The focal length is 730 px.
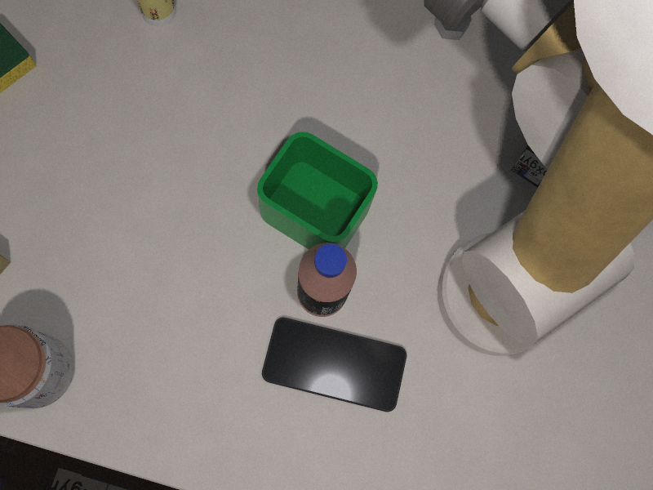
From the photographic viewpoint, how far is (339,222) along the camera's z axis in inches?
33.74

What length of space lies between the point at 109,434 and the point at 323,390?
237 mm

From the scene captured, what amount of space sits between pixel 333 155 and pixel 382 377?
0.830 ft

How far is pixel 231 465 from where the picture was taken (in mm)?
786

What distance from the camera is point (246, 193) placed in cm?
86.3

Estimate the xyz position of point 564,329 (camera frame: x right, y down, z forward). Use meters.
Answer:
(0.277, 0.098, 0.843)

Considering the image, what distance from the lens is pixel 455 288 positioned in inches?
31.97

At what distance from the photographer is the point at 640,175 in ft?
1.404

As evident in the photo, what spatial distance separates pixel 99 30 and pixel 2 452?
2.849 ft

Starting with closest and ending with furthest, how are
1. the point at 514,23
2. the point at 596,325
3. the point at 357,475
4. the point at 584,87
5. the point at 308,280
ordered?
the point at 584,87 < the point at 514,23 < the point at 308,280 < the point at 357,475 < the point at 596,325

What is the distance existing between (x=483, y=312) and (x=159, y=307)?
1.188 ft

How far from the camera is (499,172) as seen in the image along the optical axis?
0.887m

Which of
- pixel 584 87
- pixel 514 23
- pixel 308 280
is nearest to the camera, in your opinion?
pixel 584 87

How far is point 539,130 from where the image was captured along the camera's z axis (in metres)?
0.549

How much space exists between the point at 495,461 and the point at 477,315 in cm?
16.2

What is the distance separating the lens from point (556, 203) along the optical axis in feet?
1.702

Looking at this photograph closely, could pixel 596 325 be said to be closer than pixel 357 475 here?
No

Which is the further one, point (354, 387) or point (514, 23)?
point (354, 387)

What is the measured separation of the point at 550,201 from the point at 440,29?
0.461m

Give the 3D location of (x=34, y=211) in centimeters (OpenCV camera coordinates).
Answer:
(-33.9, -3.8, 84.3)

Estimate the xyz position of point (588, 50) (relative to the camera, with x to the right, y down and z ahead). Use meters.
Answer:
(0.132, -0.098, 0.366)

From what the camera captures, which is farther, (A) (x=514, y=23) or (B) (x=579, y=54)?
(A) (x=514, y=23)

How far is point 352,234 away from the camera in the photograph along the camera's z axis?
829 mm
